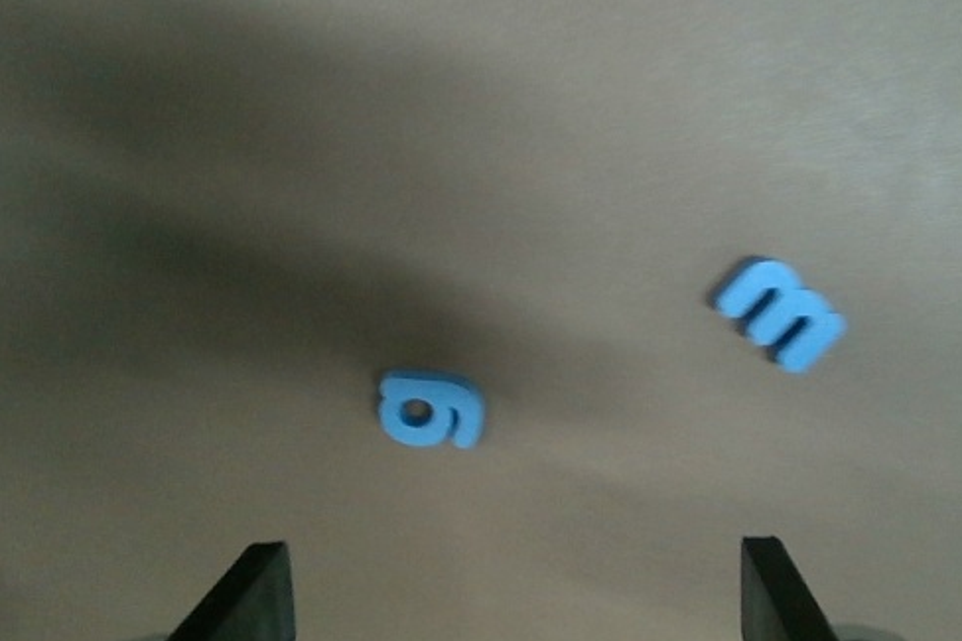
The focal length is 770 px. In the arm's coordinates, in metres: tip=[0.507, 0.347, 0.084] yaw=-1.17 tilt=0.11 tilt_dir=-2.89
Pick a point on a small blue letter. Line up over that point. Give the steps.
Small blue letter: pixel (452, 415)
Where the gripper would land: (536, 391)
Offset right in the image ≈ -0.027 m
Offset up in the image ≈ -0.006 m
Image right, in the arm's axes = (cos(yaw), sin(yaw)) = (cos(-1.17), sin(-1.17)) = (0.390, -0.921)
Image up, in the arm's axes = (-sin(yaw), cos(yaw)) = (0.921, 0.390)
Move = offset right × image right + offset up × image up = -0.027 × (0.390, -0.921) + (-0.006) × (0.921, 0.390) = (-0.016, 0.023) m
New position = tip + move = (0.507, 0.347) + (-0.016, 0.023) = (0.491, 0.370) m
Length of the move = √((-0.016)² + 0.023²) = 0.028 m
Lined up before moving (within 0.02 m)? 0.028 ≥ 0.02, so no
